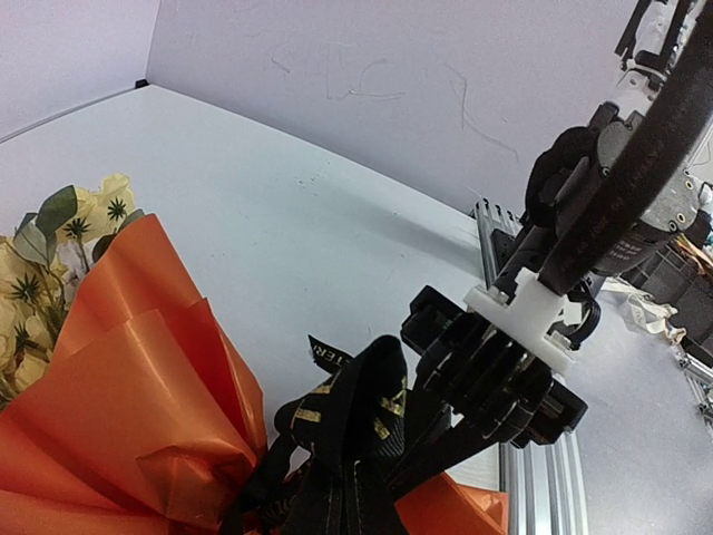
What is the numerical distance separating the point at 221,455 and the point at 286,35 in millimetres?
670

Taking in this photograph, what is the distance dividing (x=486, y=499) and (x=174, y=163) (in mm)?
507

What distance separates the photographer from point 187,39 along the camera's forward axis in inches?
24.64

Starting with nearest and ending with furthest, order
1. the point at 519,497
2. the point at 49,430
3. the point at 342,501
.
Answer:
the point at 342,501
the point at 49,430
the point at 519,497

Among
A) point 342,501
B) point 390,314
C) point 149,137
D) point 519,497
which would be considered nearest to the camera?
point 342,501

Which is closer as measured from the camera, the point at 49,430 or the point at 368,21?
the point at 49,430

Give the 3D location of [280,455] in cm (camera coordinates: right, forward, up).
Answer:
(-3.0, 15.2, -8.7)

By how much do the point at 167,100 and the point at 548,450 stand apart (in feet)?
2.580

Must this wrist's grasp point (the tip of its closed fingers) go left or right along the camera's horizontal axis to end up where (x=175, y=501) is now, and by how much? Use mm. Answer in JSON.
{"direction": "left", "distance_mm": 75}

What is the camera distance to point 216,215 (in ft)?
1.358

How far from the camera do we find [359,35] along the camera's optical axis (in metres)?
0.576

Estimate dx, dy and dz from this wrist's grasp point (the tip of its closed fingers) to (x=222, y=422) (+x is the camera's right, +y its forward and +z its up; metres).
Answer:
(-0.055, 0.055, -0.019)

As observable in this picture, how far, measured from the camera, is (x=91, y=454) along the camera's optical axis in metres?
0.121

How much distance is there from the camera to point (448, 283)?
18.74 inches

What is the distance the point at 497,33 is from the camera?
523mm

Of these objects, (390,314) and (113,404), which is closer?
(113,404)

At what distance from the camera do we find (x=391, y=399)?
0.085 m

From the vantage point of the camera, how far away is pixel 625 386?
1.403 feet

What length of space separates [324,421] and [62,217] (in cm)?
23.8

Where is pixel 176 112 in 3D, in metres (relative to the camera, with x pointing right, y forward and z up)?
(-0.302, 0.591, 0.263)

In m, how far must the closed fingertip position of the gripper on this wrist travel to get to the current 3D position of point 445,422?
0.083

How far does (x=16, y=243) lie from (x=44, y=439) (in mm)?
123

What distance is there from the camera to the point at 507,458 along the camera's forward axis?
29.0cm

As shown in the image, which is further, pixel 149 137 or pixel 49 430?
pixel 149 137

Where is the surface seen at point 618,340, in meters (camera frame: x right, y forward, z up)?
(0.461, 0.521, -0.135)

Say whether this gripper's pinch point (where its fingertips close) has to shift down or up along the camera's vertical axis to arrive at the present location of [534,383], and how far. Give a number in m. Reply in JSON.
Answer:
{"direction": "up", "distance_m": 0.020}

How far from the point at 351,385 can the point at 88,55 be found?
0.726 meters
